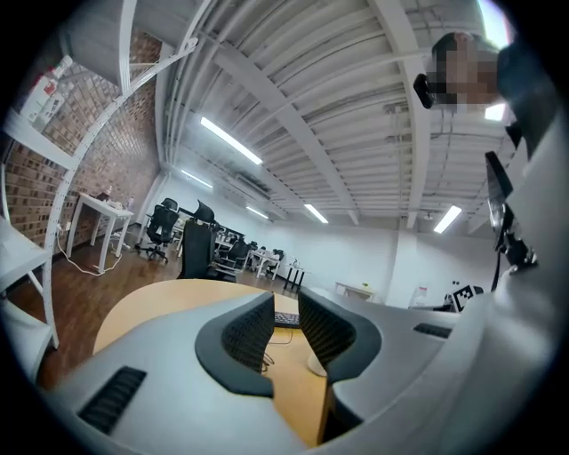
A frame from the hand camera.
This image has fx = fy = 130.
Q1. What's the depth of the spot at pixel 299,182 in this frame?
A1. 3.41 m

Q2. What's the depth of the spot at pixel 212,219 in this frame?
A2. 1.34 m

Q3. What's the depth of the spot at pixel 276,232 in this frame?
A3. 5.42 m

Q4. What's the depth of the spot at pixel 280,310 in this frame?
A4. 0.61 m

Q5. What's the depth of the spot at pixel 357,118 in this frame?
A5. 1.40 m

Q6. What's the depth of the spot at pixel 244,291 in this frame?
A6. 0.71 m

Q7. i need the depth for the spot at pixel 195,202
A7. 4.05 m

